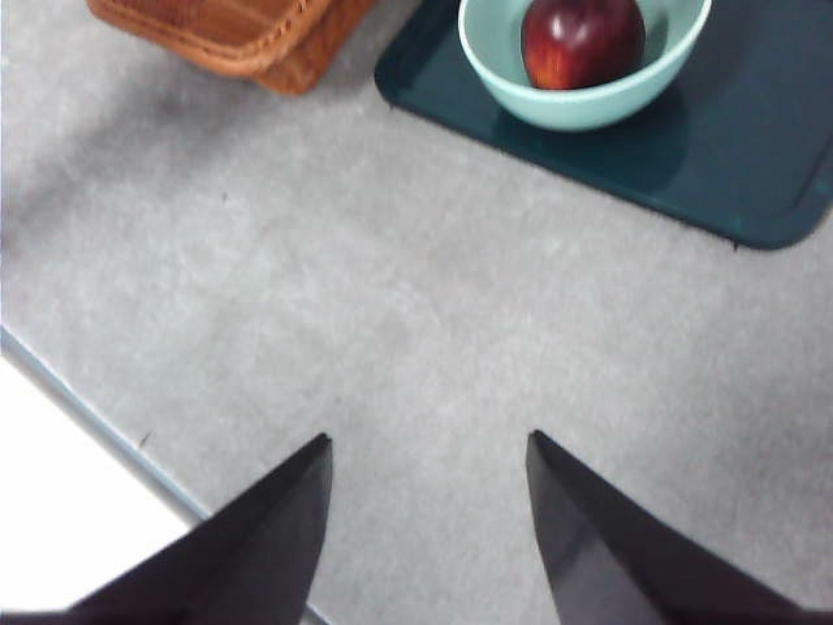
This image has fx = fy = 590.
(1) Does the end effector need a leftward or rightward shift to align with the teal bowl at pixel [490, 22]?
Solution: right
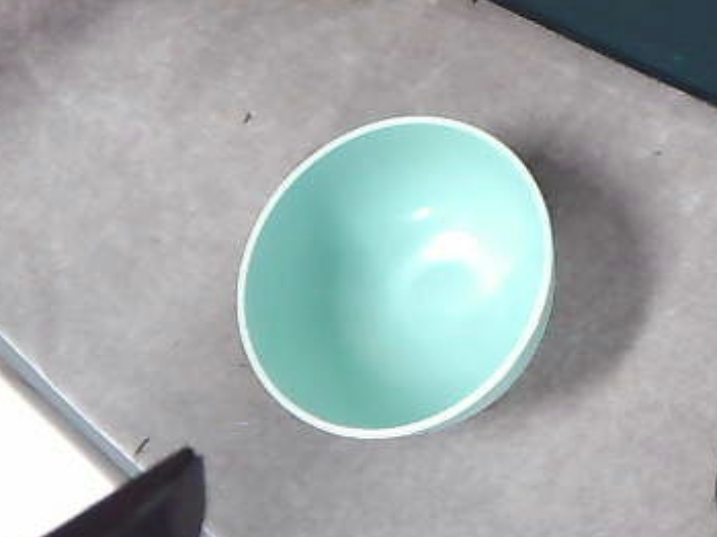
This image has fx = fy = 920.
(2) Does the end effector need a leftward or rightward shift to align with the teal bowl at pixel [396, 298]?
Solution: left
